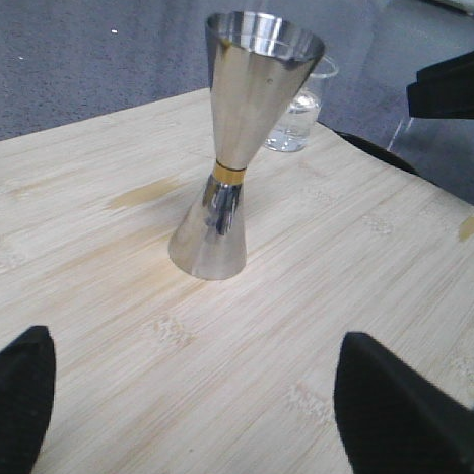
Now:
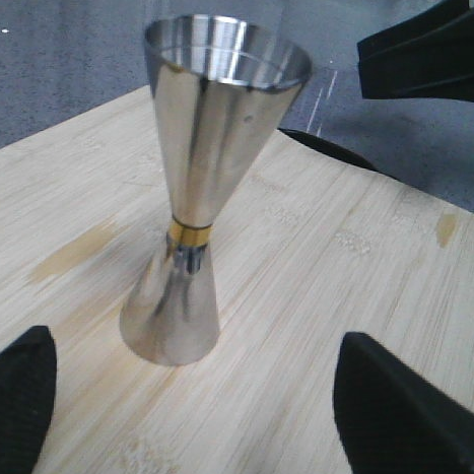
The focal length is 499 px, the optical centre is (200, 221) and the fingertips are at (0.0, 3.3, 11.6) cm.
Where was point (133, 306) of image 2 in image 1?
[180, 230]
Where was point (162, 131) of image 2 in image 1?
[214, 91]
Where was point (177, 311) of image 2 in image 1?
[211, 235]
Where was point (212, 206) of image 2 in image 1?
[245, 151]
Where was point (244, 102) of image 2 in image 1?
[268, 68]
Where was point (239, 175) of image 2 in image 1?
[264, 125]
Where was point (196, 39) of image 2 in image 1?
[245, 29]
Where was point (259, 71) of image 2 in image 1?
[287, 53]
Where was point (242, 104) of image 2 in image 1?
[266, 69]
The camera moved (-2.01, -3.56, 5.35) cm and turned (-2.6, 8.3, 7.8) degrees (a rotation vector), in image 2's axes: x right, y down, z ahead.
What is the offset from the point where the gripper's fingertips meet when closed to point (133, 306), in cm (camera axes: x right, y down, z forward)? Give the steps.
In image 1: (180, 230)
Lens distortion: small
Corrected for the turn = (180, 230) rotated by (2.6, -8.3, -7.8) degrees = (107, 215)
Disparity in y = 215 − 306 = -91 px
Pixels from centre = 215 − 221 = -6 px
Depth = (focal length × move down − pixels from centre × move ahead) ÷ disparity = (499 × (-3.56) − (-6) × 5.35) ÷ (-91) = (-1776.44 − (-32.1)) ÷ (-91) = -1744.34 ÷ (-91) = 19.2 cm
Right of the camera = (x − centre x) × depth ÷ focal length = (133 − 200) × 19.2 ÷ 499 = -2.6 cm
Down from the camera = (y − centre y) × depth ÷ focal length = (306 − 221) × 19.2 ÷ 499 = 3.3 cm
Offset = (right, down, depth) − fingertips = (-2.6, 3.3, 19.2) − (0.0, 3.3, 11.6) = (-2.6, 0.0, 7.6) cm
Would closing now pinch that exact spot? no
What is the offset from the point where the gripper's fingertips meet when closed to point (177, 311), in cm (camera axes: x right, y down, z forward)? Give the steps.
In image 1: (211, 235)
Lens distortion: small
Corrected for the turn = (211, 235) rotated by (2.6, -8.3, -7.8) degrees = (139, 216)
Disparity in y = 216 − 311 = -95 px
Pixels from centre = 216 − 221 = -5 px
Depth = (focal length × move down − pixels from centre × move ahead) ÷ disparity = (499 × (-3.56) − (-5) × 5.35) ÷ (-95) = (-1776.44 − (-26.75)) ÷ (-95) = -1749.69 ÷ (-95) = 18.4 cm
Right of the camera = (x − centre x) × depth ÷ focal length = (177 − 200) × 18.4 ÷ 499 = -0.8 cm
Down from the camera = (y − centre y) × depth ÷ focal length = (311 − 221) × 18.4 ÷ 499 = 3.3 cm
Offset = (right, down, depth) − fingertips = (-0.8, 3.3, 18.4) − (0.0, 3.3, 11.6) = (-0.8, 0.0, 6.8) cm
Would closing now pinch that exact spot? no
